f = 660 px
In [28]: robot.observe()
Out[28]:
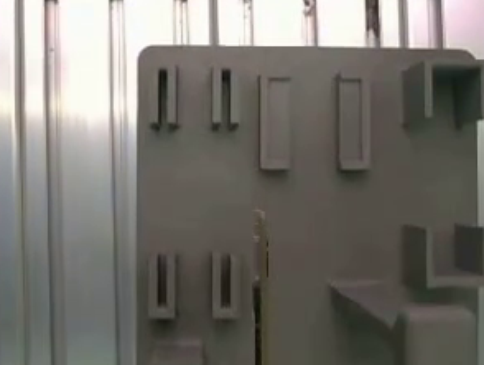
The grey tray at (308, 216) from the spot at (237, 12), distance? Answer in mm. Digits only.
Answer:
133
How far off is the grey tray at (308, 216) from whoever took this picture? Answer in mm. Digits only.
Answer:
395
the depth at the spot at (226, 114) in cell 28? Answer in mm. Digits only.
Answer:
386
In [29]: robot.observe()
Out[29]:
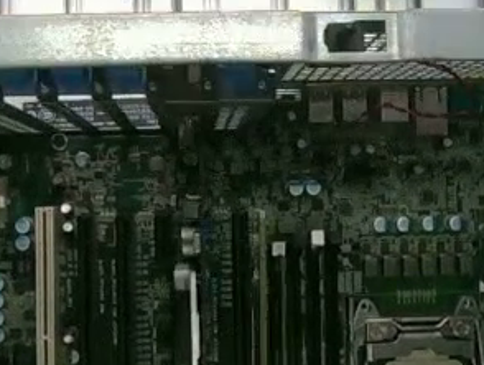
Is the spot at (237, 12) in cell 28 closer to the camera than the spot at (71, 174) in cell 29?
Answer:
no
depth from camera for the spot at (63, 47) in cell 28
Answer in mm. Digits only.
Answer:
395
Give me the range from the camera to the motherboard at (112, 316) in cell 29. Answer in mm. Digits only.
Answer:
347
